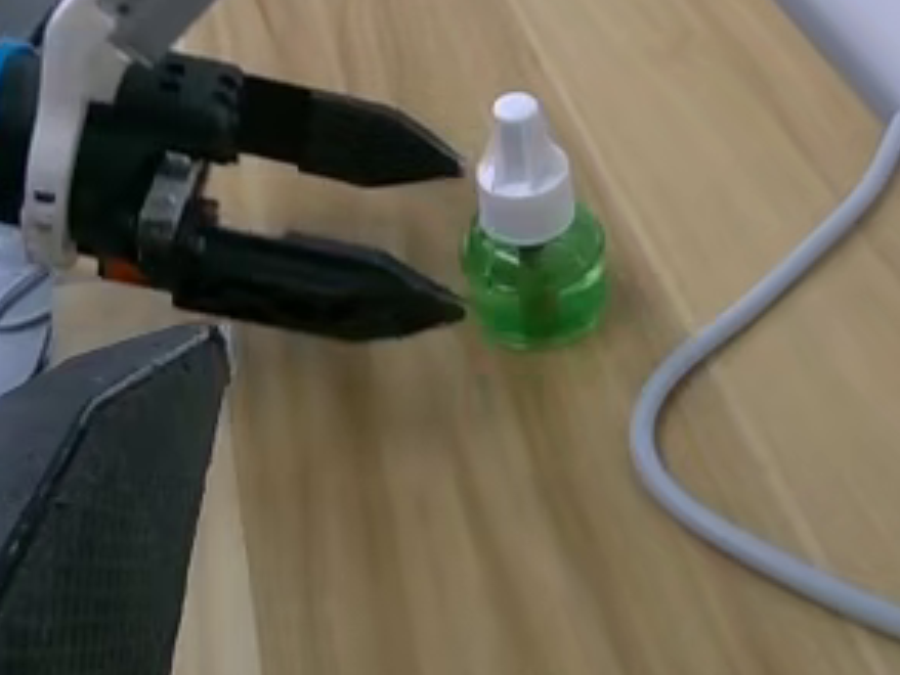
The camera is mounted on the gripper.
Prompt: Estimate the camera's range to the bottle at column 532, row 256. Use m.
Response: 0.359 m

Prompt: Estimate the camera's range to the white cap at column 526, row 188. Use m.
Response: 0.349 m

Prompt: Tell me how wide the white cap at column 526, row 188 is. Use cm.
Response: 2.7 cm

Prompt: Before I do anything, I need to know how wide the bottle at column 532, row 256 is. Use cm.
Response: 3.7 cm

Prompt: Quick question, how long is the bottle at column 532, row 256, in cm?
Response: 7.7 cm

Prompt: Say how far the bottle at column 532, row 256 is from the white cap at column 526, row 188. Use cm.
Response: 2.2 cm

